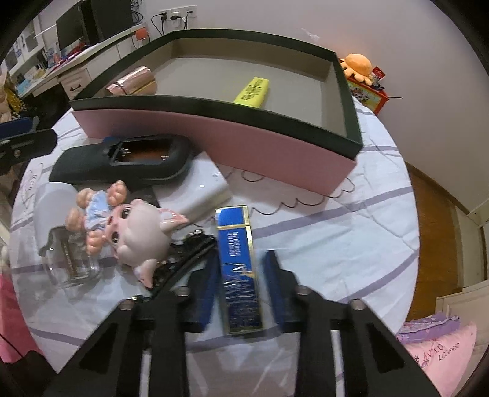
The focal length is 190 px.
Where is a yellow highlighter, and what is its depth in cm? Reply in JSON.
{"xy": [252, 97], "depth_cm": 16.6}
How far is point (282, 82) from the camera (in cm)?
21.4
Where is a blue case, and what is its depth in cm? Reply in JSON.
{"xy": [241, 315], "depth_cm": 9.4}
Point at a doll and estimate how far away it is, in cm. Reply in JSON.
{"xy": [138, 229], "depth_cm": 8.9}
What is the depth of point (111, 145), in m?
0.12
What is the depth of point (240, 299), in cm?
9.8
